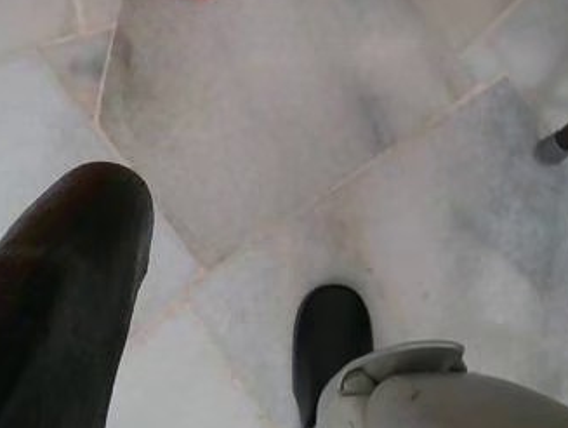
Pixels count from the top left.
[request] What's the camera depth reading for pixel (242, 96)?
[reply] 64.9 centimeters
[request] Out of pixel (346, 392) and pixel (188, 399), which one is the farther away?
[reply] pixel (188, 399)
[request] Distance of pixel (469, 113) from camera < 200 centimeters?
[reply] yes
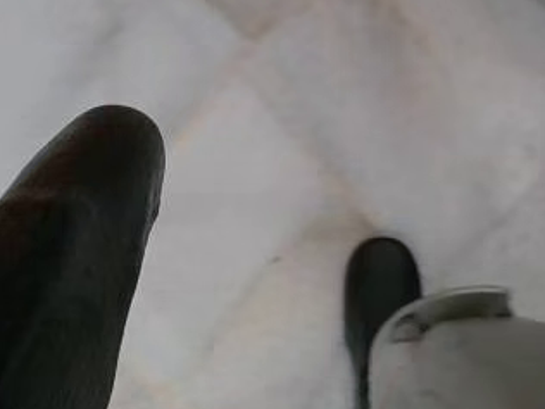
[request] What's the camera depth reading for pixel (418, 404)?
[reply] 23.4 centimeters
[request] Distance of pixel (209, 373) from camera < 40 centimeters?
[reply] no
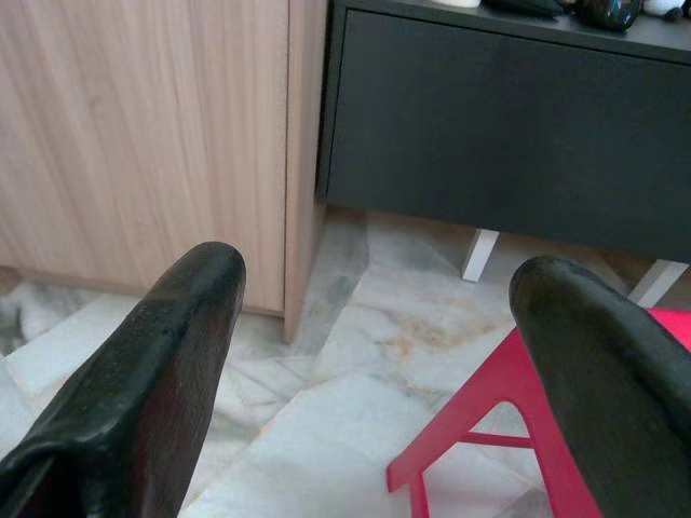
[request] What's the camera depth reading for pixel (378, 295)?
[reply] 97.8 centimeters
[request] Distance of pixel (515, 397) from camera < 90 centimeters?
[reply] yes
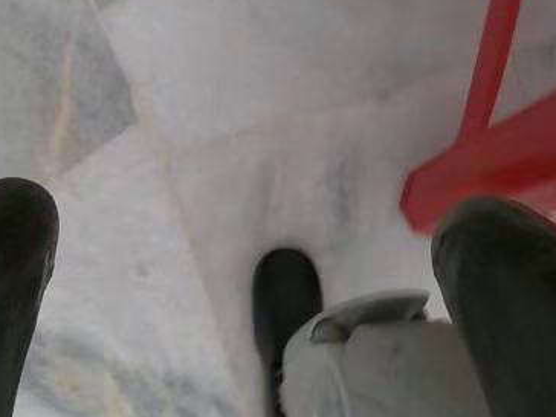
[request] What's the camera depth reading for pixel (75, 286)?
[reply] 62.3 centimeters
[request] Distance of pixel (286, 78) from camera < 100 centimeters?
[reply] yes
